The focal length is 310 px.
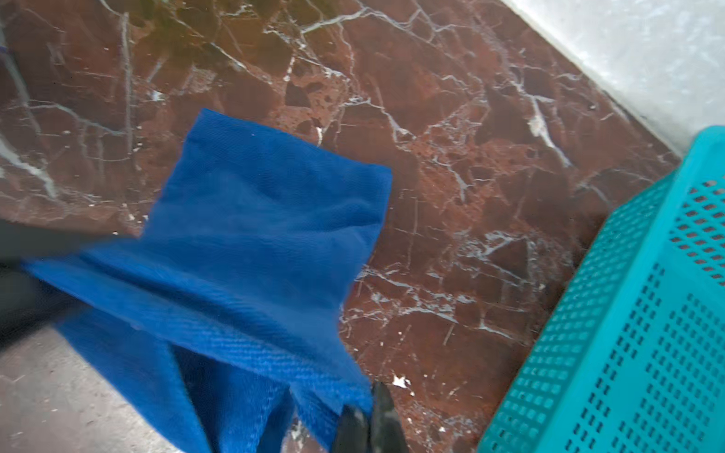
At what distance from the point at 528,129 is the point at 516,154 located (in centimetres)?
3.5

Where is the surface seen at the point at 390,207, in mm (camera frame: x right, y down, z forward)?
(26, -17, 305)

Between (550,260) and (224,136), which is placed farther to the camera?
(550,260)

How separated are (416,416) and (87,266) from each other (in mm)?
259

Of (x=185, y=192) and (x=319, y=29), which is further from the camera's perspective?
(x=319, y=29)

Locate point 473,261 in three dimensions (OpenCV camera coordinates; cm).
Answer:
(10.9, 3.1, 30.7)

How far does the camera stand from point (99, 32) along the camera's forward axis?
297 mm

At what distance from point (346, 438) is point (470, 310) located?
0.25m

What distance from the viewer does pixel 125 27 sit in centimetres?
30.1

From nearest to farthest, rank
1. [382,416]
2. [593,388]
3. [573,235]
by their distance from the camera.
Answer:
[382,416], [593,388], [573,235]

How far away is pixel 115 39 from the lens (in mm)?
298

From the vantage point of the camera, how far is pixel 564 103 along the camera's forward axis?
359 mm

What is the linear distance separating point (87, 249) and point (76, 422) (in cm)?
22.1

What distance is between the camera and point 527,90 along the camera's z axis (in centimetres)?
35.6

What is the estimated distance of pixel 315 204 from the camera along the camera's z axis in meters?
0.29

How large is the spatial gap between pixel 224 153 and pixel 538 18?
0.40 m

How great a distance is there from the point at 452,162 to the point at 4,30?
0.44 m

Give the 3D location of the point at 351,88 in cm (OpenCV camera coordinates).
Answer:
(-1.2, -13.6, 32.4)

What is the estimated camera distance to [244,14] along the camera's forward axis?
32.2 cm

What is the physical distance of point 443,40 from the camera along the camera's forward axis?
352mm

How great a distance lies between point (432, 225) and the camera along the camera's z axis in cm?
30.8

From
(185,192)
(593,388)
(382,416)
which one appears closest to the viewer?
(382,416)

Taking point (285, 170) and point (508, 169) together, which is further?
point (508, 169)
